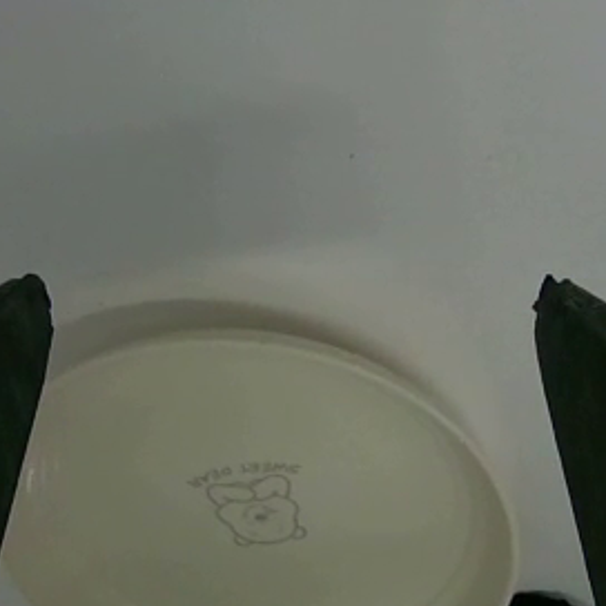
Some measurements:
Not the length, the width: how wide is the bear drawing?
Answer: 3.1 centimetres
What's the depth of the bear drawing in this frame?
Answer: 34.1 centimetres
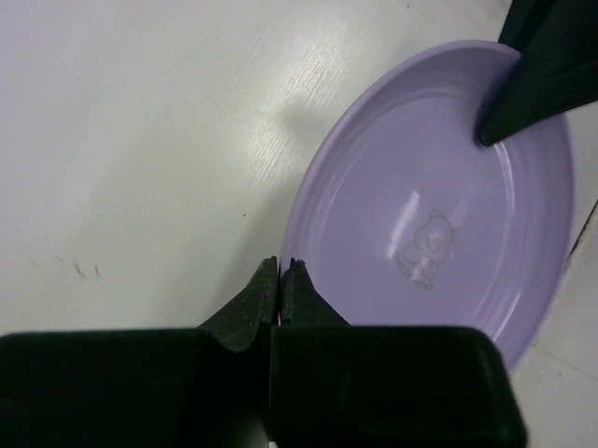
What's the depth of the bear drawing in this frame?
Answer: 19.5 centimetres
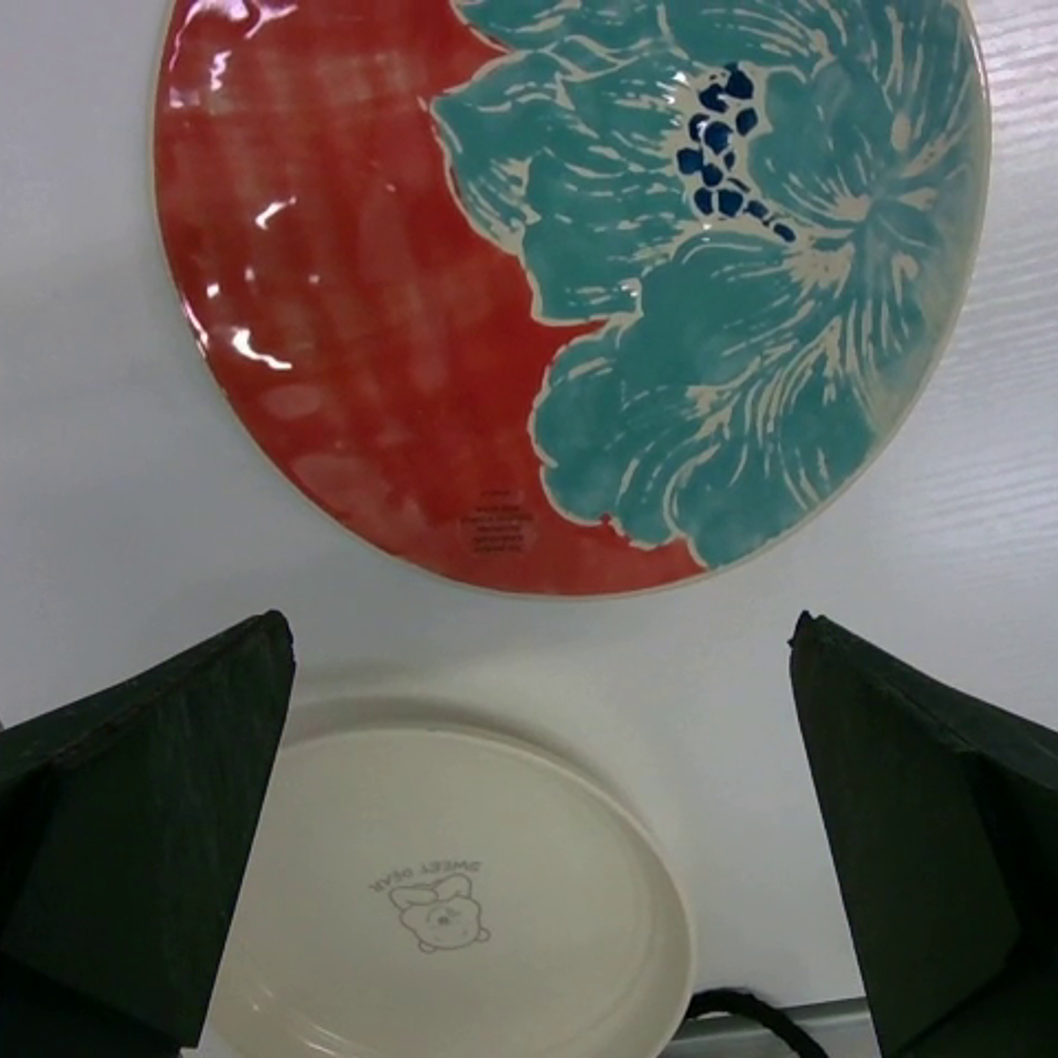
What's the depth of the bear drawing in this frame?
Answer: 33.7 centimetres
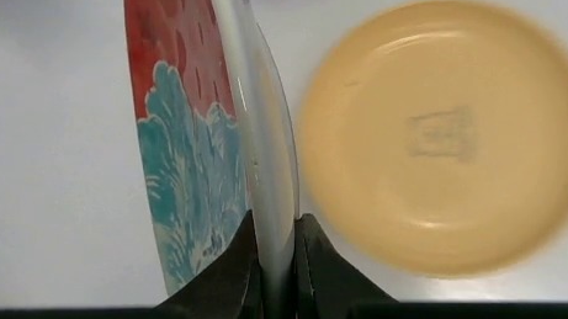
What's the depth of the yellow-orange plate in this frame?
Answer: 34.4 centimetres
